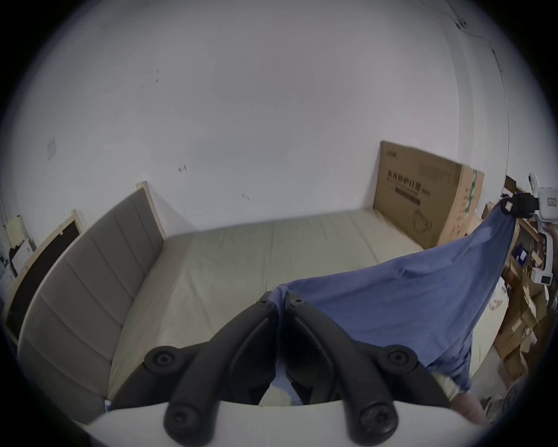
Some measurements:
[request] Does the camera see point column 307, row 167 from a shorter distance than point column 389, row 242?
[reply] No
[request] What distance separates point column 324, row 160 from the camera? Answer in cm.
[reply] Roughly 92.0 cm
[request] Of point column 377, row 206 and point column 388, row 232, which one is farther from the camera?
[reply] Point column 377, row 206
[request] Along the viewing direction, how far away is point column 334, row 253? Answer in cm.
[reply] Roughly 72.7 cm
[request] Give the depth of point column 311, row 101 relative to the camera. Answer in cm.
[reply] Roughly 73.0 cm
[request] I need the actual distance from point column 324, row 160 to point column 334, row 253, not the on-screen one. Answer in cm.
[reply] Roughly 55.2 cm
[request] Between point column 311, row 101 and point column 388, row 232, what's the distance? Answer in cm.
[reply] Roughly 86.2 cm
